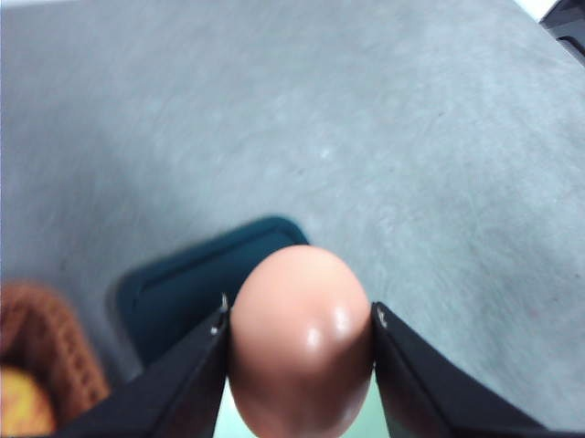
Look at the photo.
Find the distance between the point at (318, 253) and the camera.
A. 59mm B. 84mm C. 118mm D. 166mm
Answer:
C
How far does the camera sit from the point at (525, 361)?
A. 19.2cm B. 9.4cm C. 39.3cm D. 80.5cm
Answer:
C
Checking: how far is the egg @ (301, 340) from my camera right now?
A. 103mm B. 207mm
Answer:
A
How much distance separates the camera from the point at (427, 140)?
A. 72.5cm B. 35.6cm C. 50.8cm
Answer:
C
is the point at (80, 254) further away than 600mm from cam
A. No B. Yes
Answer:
A
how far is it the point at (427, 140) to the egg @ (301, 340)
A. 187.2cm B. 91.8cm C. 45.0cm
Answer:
C
